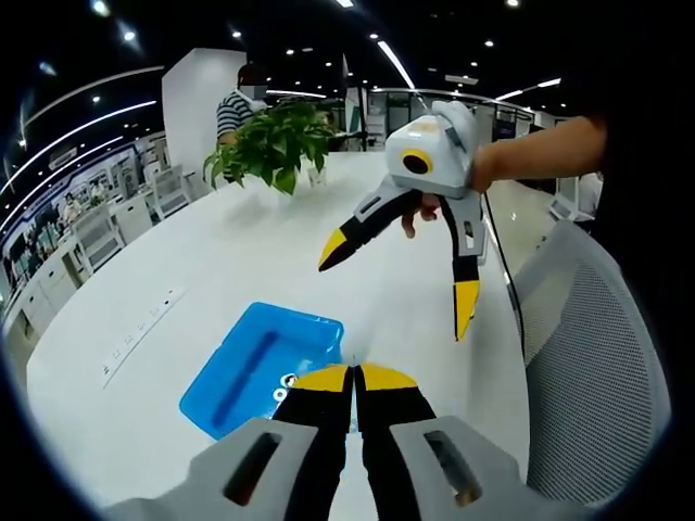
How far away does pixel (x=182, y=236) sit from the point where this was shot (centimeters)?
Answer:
57.6 centimeters
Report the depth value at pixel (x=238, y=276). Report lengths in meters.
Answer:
0.398 meters
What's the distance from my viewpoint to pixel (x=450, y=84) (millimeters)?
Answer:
4041 millimeters
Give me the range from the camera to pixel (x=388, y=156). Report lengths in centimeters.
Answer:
18.7 centimeters
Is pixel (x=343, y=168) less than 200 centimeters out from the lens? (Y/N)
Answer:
Y
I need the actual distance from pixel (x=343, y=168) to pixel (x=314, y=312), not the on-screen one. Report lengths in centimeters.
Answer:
96.0 centimeters
